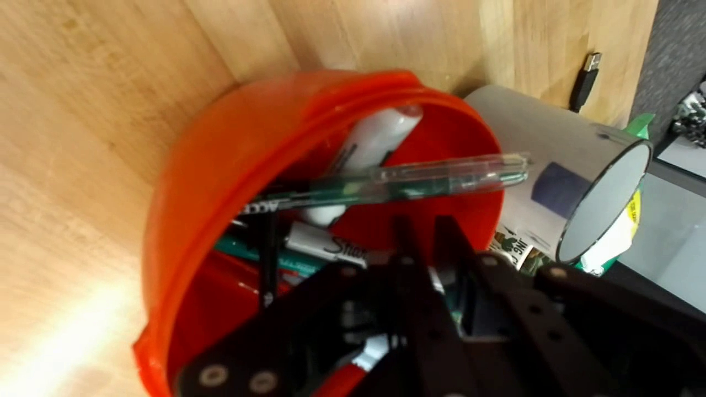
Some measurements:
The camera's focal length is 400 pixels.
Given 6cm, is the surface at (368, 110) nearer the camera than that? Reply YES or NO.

NO

